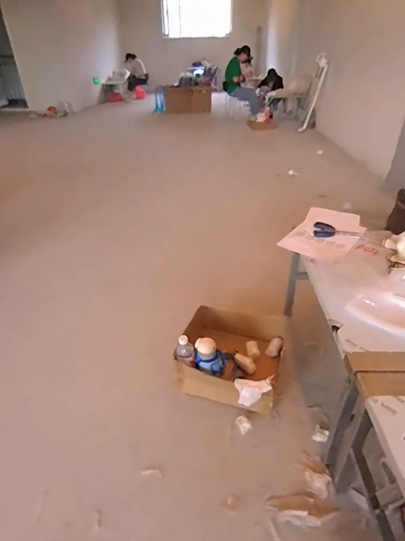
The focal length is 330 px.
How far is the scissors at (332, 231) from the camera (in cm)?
133.8
